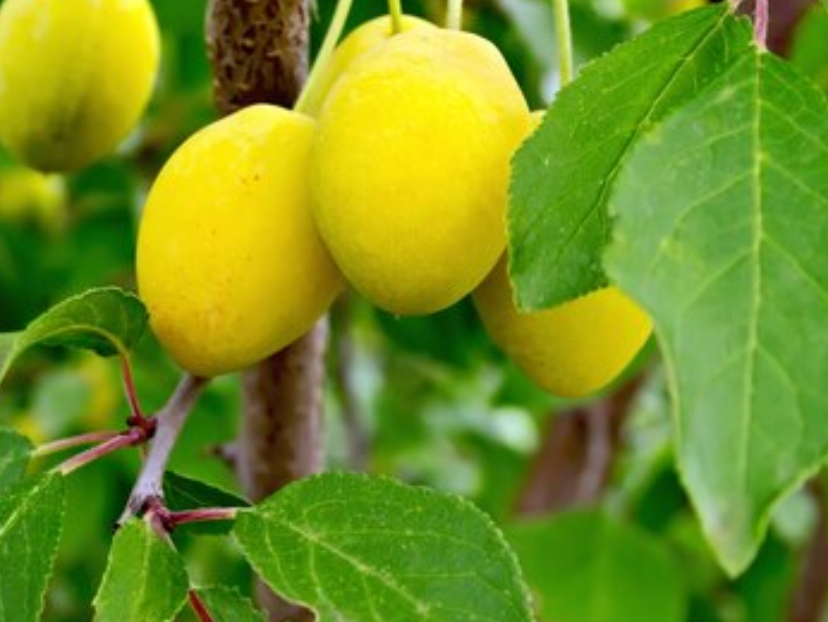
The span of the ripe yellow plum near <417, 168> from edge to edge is 28 millimeters.
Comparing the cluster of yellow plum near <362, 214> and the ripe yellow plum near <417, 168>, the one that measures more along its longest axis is the cluster of yellow plum.
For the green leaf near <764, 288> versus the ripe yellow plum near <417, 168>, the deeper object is the ripe yellow plum.
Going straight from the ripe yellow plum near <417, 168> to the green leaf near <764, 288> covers 66 millimeters.
